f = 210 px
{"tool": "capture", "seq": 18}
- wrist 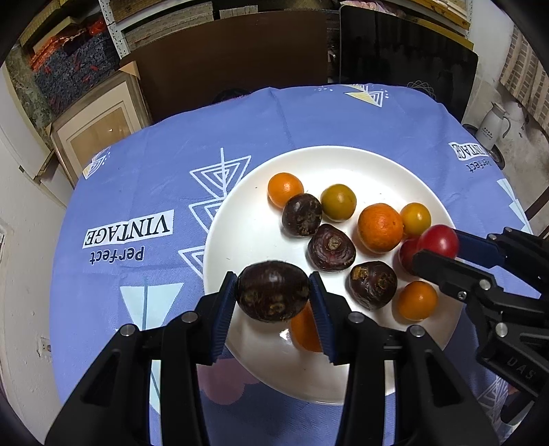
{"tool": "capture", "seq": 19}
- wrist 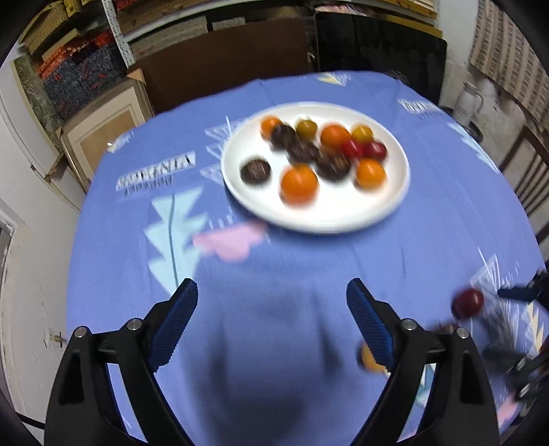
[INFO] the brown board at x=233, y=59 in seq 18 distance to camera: 65.5 cm
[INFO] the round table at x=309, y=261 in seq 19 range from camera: 21.7 cm
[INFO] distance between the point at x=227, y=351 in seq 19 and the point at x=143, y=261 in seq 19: 15.7 cm
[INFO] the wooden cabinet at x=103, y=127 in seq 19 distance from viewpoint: 74.8 cm
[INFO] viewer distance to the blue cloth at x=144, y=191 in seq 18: 26.5 cm
